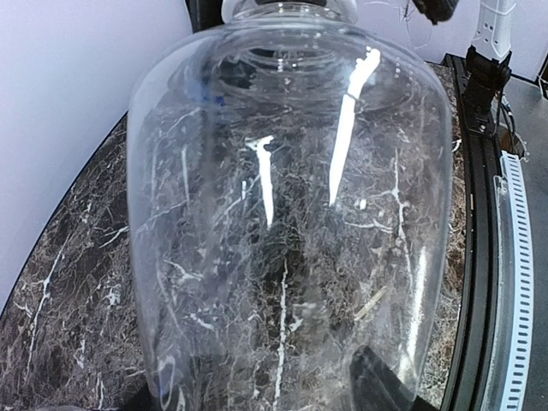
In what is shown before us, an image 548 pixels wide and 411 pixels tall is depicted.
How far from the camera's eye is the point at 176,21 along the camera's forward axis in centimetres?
70.9

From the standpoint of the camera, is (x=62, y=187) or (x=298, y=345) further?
(x=62, y=187)

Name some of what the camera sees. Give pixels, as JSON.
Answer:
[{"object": "bottle", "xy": [291, 214]}]

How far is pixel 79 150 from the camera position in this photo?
540mm

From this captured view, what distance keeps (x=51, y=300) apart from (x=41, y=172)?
25.1 centimetres

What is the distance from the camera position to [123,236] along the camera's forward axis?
43.2 cm

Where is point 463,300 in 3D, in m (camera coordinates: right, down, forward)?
(0.254, 0.123, 0.308)

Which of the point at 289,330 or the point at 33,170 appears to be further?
the point at 33,170

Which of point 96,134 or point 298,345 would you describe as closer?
point 298,345

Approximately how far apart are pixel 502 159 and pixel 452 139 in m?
0.105

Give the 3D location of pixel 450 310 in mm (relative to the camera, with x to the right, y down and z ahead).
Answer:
(232, 132, 306)

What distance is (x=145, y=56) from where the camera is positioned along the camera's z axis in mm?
644

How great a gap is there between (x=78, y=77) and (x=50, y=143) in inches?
5.84

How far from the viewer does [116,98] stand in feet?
1.970

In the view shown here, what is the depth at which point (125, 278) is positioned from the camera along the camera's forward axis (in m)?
0.392

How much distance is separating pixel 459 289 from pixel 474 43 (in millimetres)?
407

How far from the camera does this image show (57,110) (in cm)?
46.3

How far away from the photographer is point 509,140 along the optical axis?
16.96 inches
